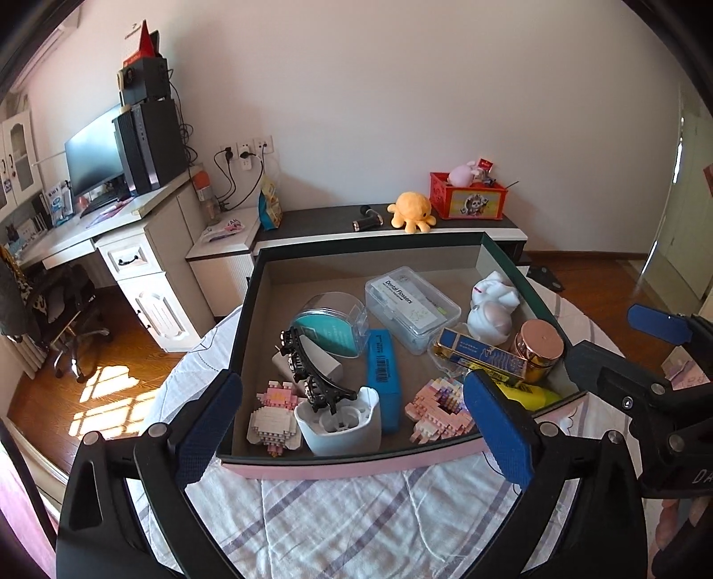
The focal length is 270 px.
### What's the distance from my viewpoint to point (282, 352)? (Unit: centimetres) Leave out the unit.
22.1

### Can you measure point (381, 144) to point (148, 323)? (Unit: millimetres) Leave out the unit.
1345

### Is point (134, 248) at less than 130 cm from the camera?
Yes

